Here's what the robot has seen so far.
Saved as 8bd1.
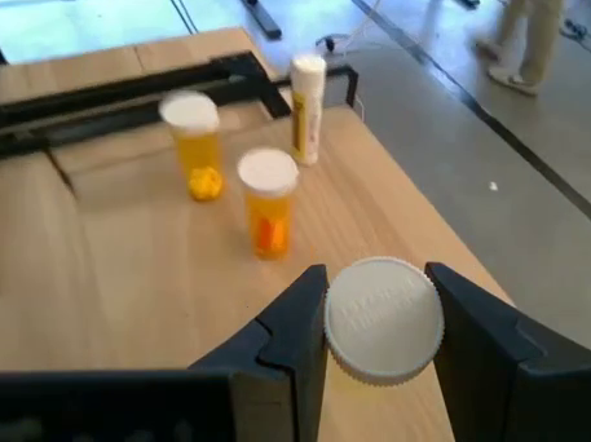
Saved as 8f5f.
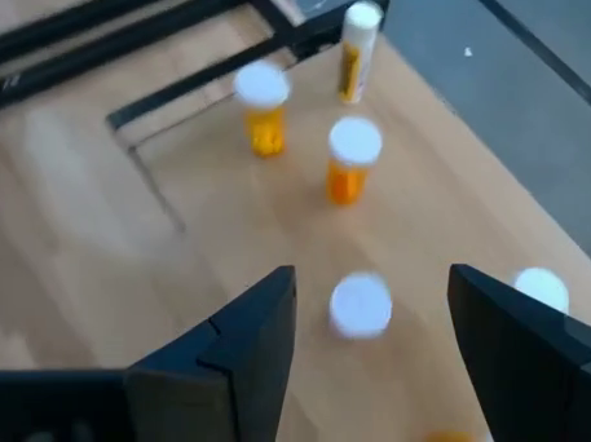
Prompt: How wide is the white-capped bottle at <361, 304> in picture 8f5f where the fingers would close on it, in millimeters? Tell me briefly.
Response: I'd estimate 27 mm.

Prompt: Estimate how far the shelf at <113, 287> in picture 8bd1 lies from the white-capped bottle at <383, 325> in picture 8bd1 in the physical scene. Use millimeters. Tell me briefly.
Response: Around 178 mm, point to point.

